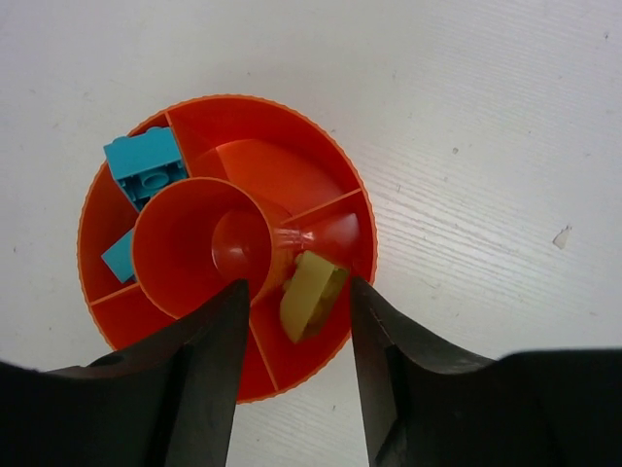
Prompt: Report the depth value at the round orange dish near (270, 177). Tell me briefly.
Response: 24.6 cm from the camera.

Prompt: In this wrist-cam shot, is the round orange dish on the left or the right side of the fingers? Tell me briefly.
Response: Going by the photo, left.

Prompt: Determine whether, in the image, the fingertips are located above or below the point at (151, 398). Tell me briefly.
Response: The fingertips appear above the point at (151, 398) in the image.

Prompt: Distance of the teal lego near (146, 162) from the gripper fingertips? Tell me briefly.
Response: 9.4 cm away.

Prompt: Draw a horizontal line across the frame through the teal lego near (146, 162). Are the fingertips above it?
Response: No.

